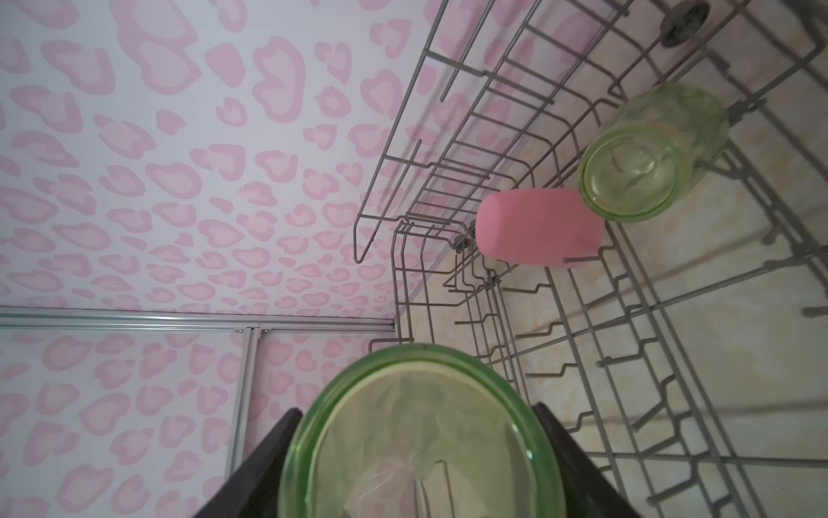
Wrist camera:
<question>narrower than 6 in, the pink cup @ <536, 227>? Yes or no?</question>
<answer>yes</answer>
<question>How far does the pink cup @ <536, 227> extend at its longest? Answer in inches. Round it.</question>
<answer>5 in</answer>
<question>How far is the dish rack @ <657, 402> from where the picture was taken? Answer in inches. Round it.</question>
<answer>11 in</answer>
